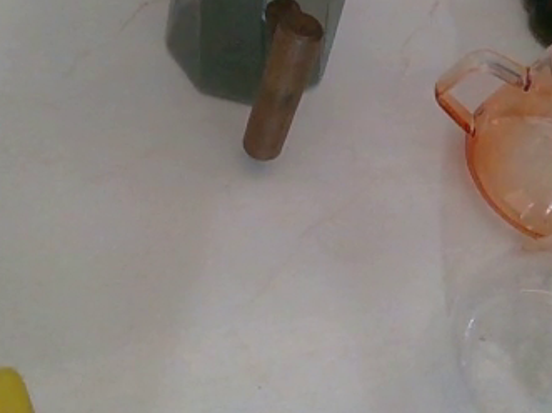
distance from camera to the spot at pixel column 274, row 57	27 cm
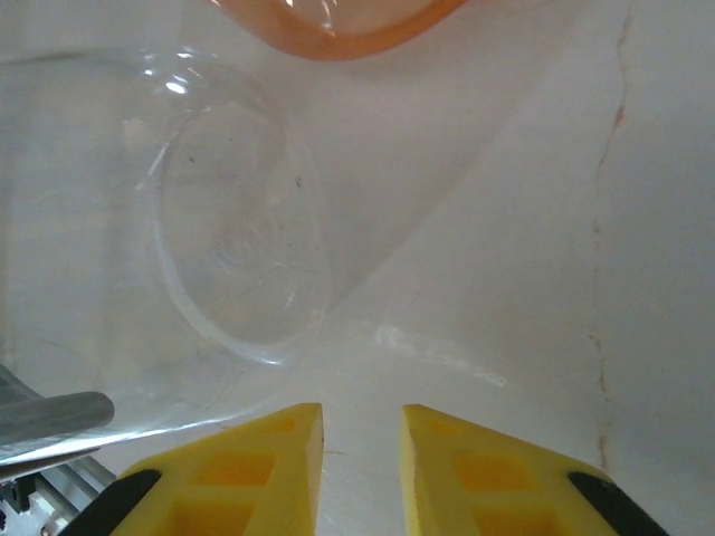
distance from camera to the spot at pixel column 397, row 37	11 cm
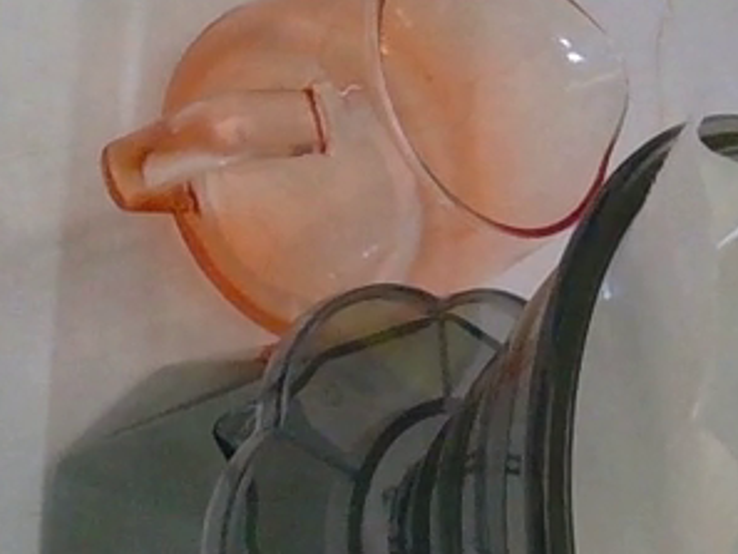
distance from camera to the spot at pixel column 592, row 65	25 cm
